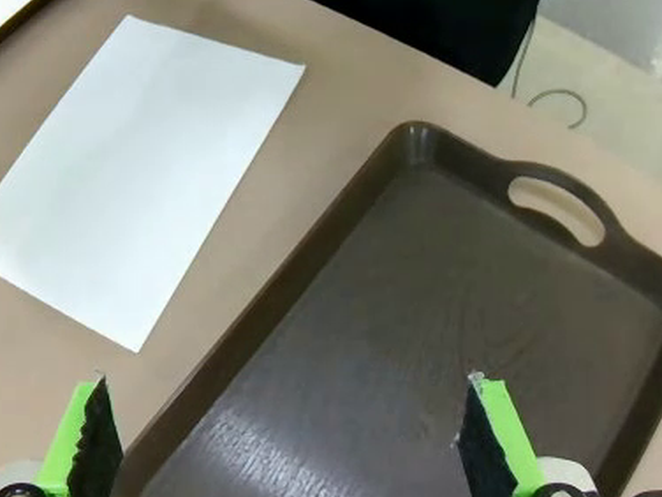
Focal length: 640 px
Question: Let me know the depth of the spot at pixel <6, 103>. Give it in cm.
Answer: 53.8 cm.

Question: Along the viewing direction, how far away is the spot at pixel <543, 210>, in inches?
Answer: 18.5 in.

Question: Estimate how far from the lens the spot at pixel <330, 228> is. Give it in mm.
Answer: 464 mm.

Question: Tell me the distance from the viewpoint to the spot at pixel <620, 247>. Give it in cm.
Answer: 44.1 cm.

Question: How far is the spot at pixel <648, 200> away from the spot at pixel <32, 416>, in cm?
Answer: 48.6 cm.

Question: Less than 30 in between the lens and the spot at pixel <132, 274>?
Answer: Yes.

